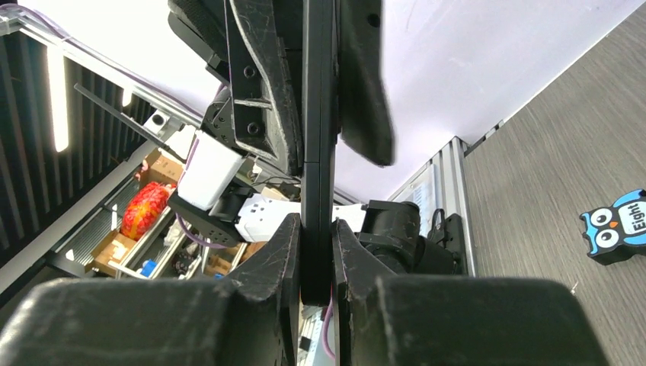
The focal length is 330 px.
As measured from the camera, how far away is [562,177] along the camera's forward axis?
380 mm

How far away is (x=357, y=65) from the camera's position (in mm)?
144

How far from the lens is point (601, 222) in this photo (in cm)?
29.4

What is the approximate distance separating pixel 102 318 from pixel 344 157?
744mm

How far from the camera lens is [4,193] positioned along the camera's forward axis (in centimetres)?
295.6

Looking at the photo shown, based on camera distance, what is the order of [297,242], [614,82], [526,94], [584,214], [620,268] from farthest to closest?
[526,94], [614,82], [584,214], [620,268], [297,242]

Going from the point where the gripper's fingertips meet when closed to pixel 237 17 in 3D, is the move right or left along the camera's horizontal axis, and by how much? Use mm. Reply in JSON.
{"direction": "left", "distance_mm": 36}

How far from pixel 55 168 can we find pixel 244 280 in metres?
4.226

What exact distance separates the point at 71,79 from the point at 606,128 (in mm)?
3762

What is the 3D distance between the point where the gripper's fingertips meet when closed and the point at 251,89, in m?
0.078

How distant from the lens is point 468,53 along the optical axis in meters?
0.560

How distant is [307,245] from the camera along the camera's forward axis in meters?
0.115

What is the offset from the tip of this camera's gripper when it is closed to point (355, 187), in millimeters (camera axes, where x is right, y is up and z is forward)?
(79, 7, 676)

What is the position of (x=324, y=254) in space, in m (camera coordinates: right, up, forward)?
(0.000, -0.025, 0.116)

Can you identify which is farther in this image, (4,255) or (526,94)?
(4,255)

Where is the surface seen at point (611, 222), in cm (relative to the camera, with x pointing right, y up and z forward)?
(25.2, -3.3, 28.7)

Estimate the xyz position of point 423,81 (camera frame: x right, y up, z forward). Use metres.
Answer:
(0.184, 0.191, 0.610)

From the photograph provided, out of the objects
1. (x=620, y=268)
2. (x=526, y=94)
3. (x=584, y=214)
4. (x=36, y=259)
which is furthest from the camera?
(x=36, y=259)

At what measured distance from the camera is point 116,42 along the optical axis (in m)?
0.695

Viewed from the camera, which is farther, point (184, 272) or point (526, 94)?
point (184, 272)

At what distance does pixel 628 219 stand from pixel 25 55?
11.746ft

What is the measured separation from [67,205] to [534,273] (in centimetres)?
444.1

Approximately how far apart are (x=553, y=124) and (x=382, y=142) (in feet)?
1.396

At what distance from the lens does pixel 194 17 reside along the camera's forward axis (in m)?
0.235

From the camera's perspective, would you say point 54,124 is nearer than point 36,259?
Yes

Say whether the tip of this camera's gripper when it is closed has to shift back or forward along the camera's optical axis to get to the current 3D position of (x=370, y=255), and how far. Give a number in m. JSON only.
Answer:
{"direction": "back", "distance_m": 0.054}

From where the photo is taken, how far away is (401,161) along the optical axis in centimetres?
74.4
